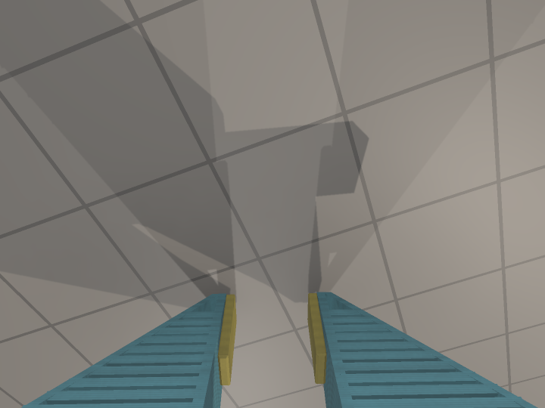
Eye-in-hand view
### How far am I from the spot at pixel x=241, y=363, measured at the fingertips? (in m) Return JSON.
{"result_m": 0.029}

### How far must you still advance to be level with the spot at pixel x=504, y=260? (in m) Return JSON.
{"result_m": 0.005}

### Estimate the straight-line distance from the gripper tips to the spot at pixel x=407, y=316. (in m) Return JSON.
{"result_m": 0.042}

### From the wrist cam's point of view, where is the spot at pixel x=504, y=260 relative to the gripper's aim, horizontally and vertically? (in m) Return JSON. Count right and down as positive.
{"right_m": 0.063, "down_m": -0.011}

